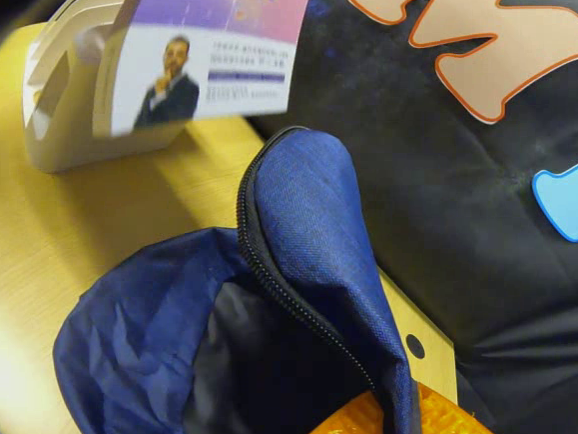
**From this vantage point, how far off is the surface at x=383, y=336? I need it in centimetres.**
Somewhere near 9.5 centimetres.

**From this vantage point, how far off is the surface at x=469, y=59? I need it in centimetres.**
Somewhere near 38.5 centimetres.

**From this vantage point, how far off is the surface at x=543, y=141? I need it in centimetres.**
Somewhere near 37.1 centimetres.

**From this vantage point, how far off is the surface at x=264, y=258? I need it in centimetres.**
Somewhere near 10.7 centimetres.

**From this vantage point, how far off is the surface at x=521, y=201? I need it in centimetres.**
Somewhere near 41.9 centimetres.

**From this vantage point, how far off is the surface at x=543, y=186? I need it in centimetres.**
Somewhere near 39.2 centimetres.

